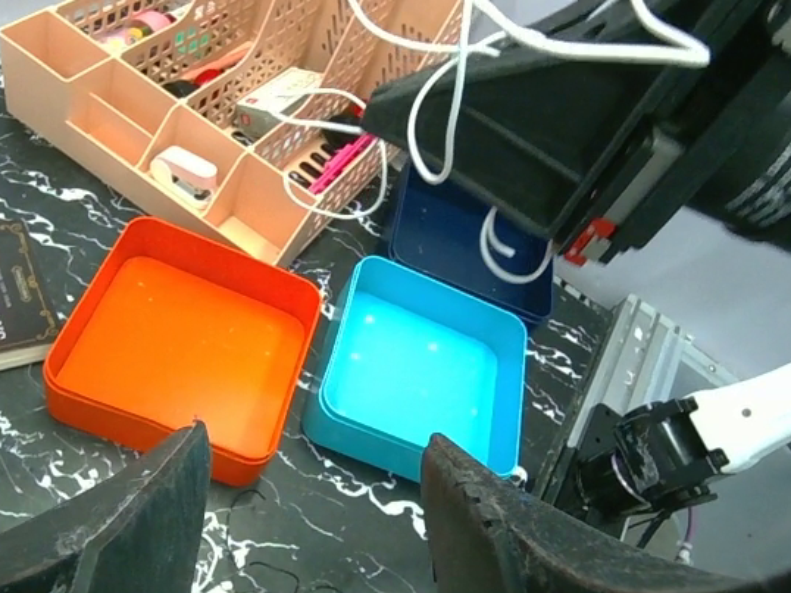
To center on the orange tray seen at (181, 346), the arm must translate left.
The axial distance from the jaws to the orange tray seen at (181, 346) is 11.4 inches.
